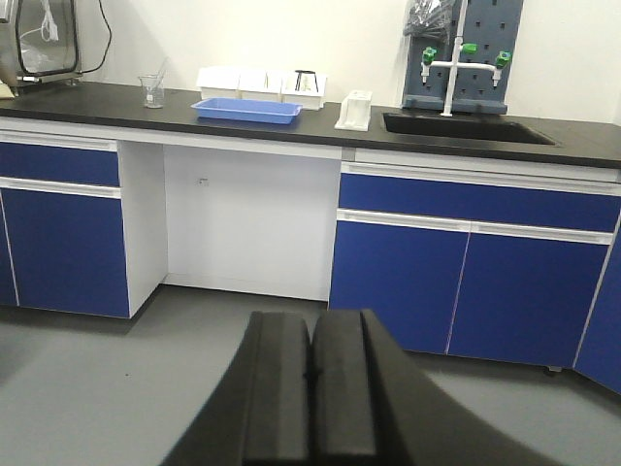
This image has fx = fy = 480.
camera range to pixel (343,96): 201.6 cm.
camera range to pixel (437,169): 135.9 cm.
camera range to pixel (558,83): 193.4 cm.
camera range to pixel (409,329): 154.9 cm.
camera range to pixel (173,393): 144.1 cm.
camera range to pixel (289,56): 198.7 cm.
